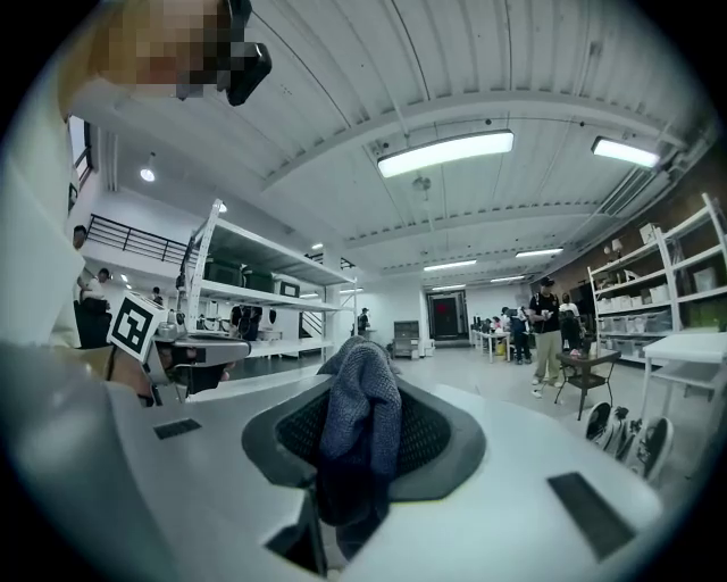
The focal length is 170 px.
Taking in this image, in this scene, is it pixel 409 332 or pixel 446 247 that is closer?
pixel 446 247

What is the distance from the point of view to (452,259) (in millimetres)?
4494

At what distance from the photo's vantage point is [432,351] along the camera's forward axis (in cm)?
563.5

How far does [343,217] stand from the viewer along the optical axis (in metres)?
2.70

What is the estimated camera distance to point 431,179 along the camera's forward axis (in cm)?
185.6

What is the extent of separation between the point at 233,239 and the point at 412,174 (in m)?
2.02

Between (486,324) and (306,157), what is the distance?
600.2cm

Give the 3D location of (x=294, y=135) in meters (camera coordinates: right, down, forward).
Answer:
(-0.686, -1.497, 1.260)

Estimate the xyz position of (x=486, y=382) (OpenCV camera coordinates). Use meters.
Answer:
(2.321, 1.774, 2.642)

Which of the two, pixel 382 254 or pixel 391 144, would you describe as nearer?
pixel 391 144

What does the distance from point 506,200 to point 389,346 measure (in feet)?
16.62

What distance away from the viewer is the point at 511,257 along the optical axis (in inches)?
145.79

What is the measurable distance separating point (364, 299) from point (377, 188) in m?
4.50

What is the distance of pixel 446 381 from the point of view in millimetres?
3057

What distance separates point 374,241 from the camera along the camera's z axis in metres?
3.19

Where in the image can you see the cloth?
[358,438]

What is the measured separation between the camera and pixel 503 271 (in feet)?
15.72

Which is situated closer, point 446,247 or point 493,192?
point 493,192
